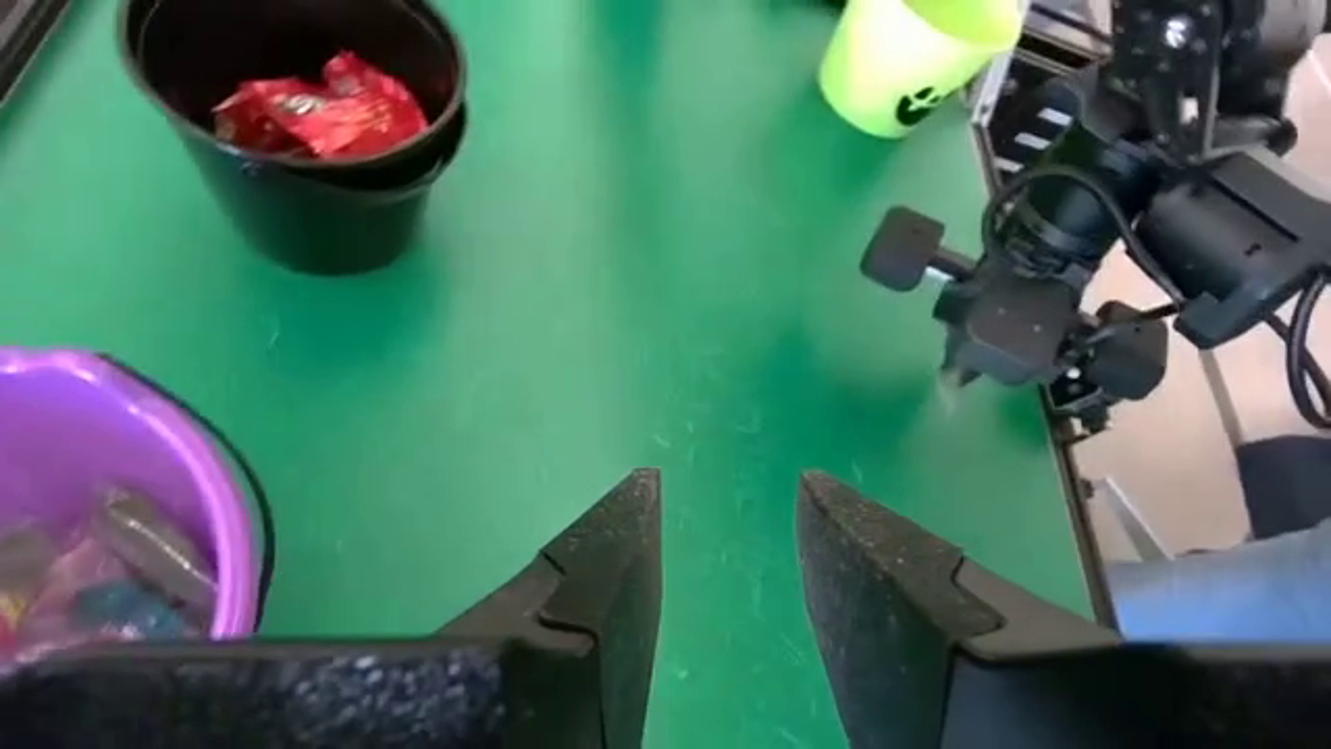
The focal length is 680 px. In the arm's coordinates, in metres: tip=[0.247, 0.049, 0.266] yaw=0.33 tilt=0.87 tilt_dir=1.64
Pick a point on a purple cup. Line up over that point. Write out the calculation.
Purple cup: pixel (94, 433)
Where the gripper would land: (532, 659)
Error right in the picture ≈ -0.169 m
Error up in the picture ≈ 0.057 m
Picture right, in the arm's axes = (cos(yaw), sin(yaw)) = (cos(0.33), sin(0.33)) = (0.946, 0.324)
Picture up, in the arm's axes = (-sin(yaw), cos(yaw)) = (-0.324, 0.946)
Move = error right × picture right + error up × picture up = -0.169 × (0.946, 0.324) + 0.057 × (-0.324, 0.946) = (-0.178, -0.001) m
New position = tip + move = (0.247, 0.049) + (-0.178, -0.001) = (0.069, 0.048) m
Length of the move = √((-0.178)² + (-0.001)²) = 0.178 m
Lined up before moving (within 0.02 m)? 0.178 ≥ 0.02, so no
